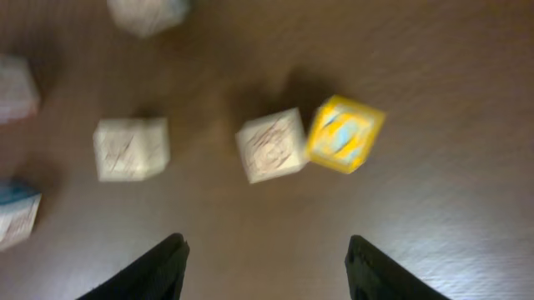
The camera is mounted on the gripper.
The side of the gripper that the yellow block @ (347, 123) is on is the right.
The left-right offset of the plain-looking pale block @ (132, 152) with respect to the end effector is 79 mm to the left.
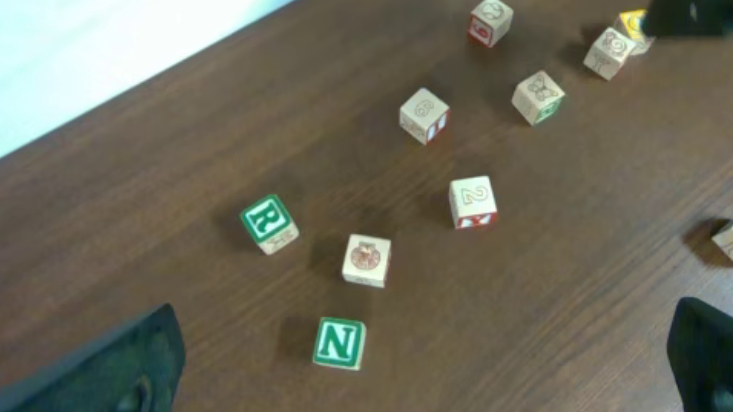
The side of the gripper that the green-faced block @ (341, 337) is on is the left.
